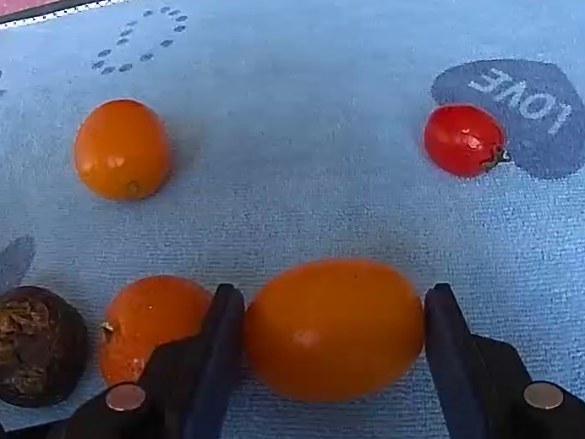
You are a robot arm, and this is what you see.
(1) If a background remover erased everything farther away than the nearer of the red cherry tomato located at 463,139 and the oval orange fruit located at 334,330, would the red cherry tomato located at 463,139 survive?
Solution: no
(2) Does reaching the oval orange fruit located at 334,330 with the camera take a longer move than reaching the red cherry tomato located at 463,139?
Solution: no
(3) Which way, leftward or rightward in the camera's view, must the red cherry tomato located at 463,139 be slid to knock into the oval orange fruit located at 334,330?
Solution: leftward
(4) Is the red cherry tomato located at 463,139's pixel column index in the image higher than the oval orange fruit located at 334,330's?
Solution: yes
